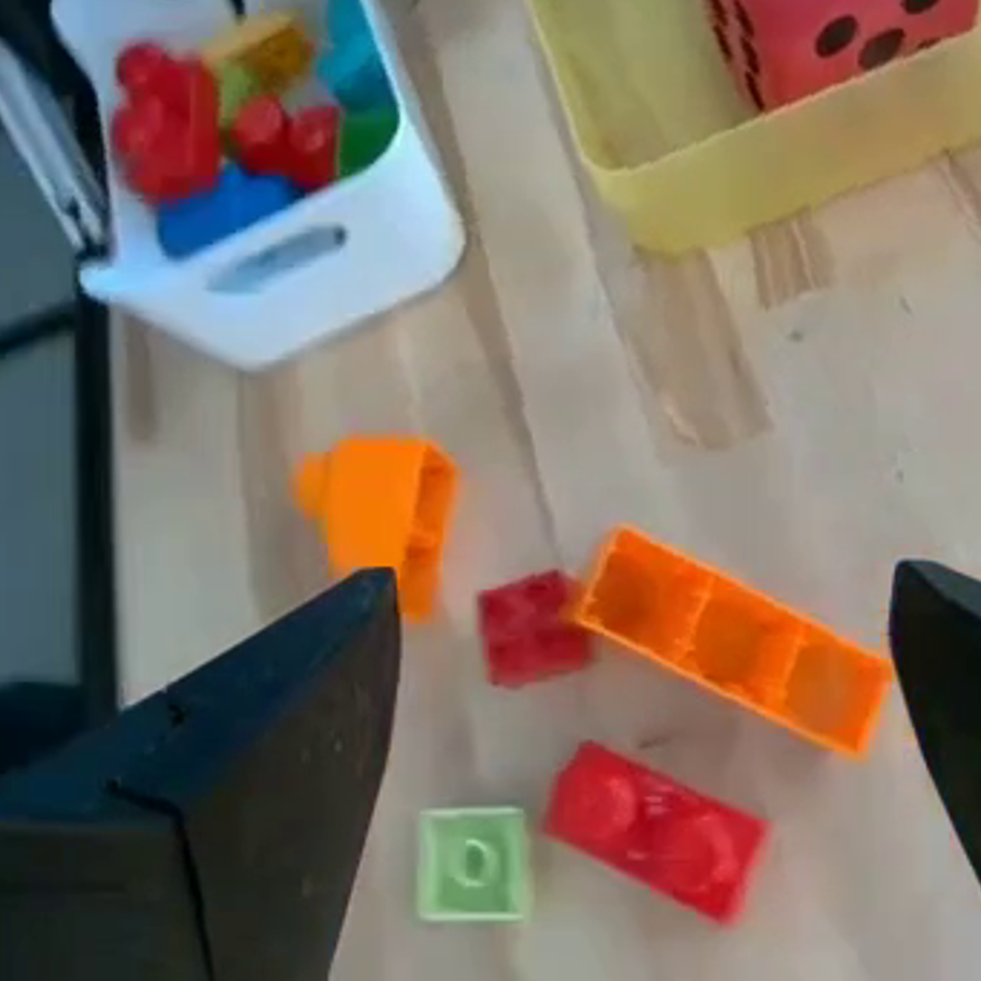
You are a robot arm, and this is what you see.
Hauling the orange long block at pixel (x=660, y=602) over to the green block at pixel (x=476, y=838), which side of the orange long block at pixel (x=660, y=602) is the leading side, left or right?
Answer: left
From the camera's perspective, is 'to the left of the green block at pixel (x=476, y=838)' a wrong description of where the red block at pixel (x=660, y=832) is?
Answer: yes
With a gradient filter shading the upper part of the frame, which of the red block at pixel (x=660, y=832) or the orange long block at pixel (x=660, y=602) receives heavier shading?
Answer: the orange long block
